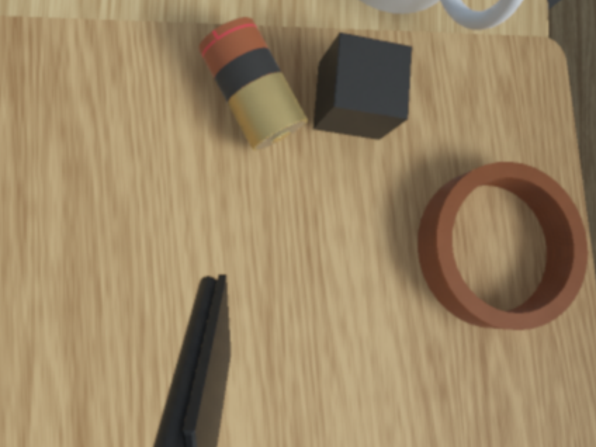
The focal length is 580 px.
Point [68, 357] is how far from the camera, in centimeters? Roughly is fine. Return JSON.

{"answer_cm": 28}

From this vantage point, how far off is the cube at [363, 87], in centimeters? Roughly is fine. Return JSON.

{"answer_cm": 30}

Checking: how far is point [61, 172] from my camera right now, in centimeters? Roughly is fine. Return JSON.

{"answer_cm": 29}

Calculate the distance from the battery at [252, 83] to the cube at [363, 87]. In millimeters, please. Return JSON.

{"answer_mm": 57}

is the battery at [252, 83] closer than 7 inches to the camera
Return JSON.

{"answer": false}

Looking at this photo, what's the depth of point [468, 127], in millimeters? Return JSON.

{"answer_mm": 354}

